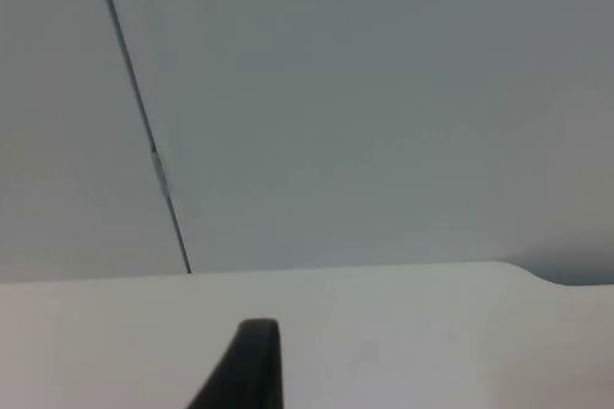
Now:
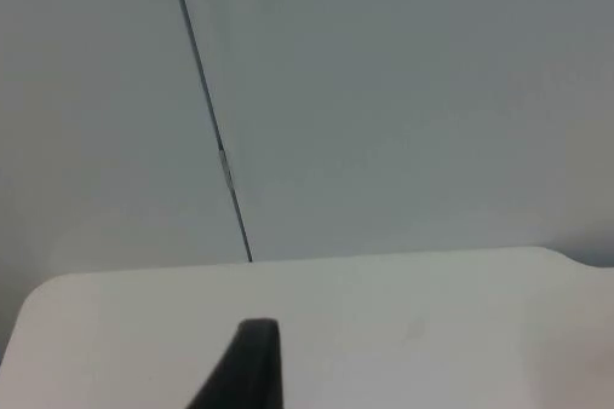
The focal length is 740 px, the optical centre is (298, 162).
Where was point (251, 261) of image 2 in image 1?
[190, 273]
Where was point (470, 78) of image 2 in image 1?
[433, 79]
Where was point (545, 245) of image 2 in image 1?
[509, 260]
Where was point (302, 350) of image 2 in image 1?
hidden
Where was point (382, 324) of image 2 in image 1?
[331, 347]
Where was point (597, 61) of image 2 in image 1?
[573, 64]
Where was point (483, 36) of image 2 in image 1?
[449, 34]
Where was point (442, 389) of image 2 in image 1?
out of view
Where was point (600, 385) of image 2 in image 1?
out of view
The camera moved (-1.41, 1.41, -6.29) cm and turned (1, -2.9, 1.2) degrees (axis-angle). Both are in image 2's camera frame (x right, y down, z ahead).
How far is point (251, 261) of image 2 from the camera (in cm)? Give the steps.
Same point in image 1: (190, 273)
Lens distortion: small
Without the rotation = (190, 273) rotated by (-1, 2.9, -1.2) degrees = (230, 287)
Disparity in y = 287 - 261 = 26 px
Pixels from centre = 287 - 162 = 125 px
Depth = (focal length * move down - pixels from centre * move ahead) / disparity = (740 * 1.41 - 125 * (-6.29)) / 26 = (1043.4 - (-786.25)) / 26 = 1829.65 / 26 = 70.4 cm
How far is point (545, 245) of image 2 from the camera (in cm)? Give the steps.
Same point in image 1: (509, 260)
Lens distortion: small
Without the rotation = (509, 260) rotated by (-1, 2.9, -1.2) degrees = (553, 270)
Disparity in y = 270 - 245 = 25 px
Pixels from centre = 270 - 162 = 108 px
Depth = (focal length * move down - pixels from centre * move ahead) / disparity = (740 * 1.41 - 108 * (-6.29)) / 25 = (1043.4 - (-679.32)) / 25 = 1722.72 / 25 = 68.9 cm
